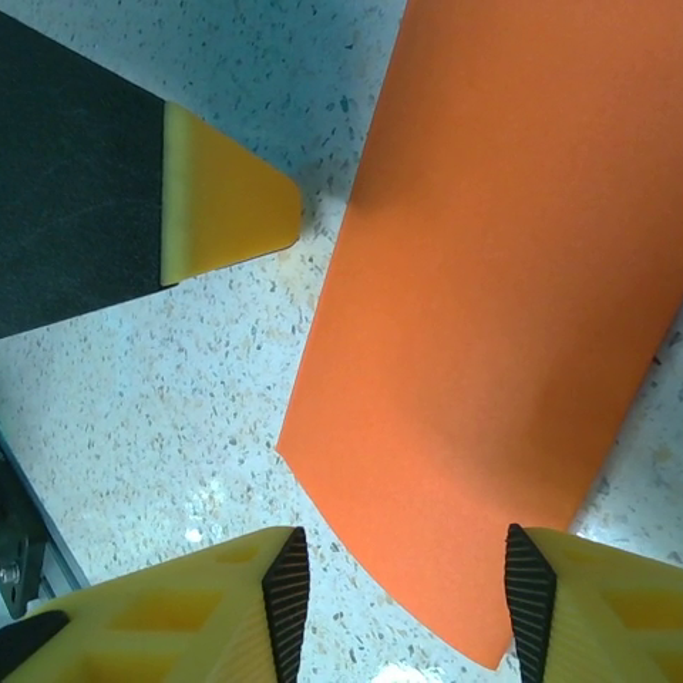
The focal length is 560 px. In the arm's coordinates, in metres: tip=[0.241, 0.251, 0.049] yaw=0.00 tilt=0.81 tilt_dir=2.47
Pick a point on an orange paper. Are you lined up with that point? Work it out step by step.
Orange paper: at (559, 148)
Going straight down, the gripper lands at: (526, 499)
Offset right in the image ≈ 0.009 m
Offset up in the image ≈ 0.077 m
Image right, in the arm's axes = (cos(yaw), sin(yaw)) = (cos(0.00), sin(0.00)) = (1.000, 0.000)
Image up, in the arm's axes = (-sin(yaw), cos(yaw)) = (0.000, 1.000)
Move = offset right × image right + offset up × image up = 0.009 × (1.000, 0.000) + 0.077 × (0.000, 1.000) = (0.009, 0.077) m
Target = tip + move = (0.241, 0.251) + (0.009, 0.077) = (0.250, 0.328) m
Length of the move = √(0.009² + 0.077²) = 0.078 m
Lined up (within 0.02 m)? 0.078 ≥ 0.02, so no
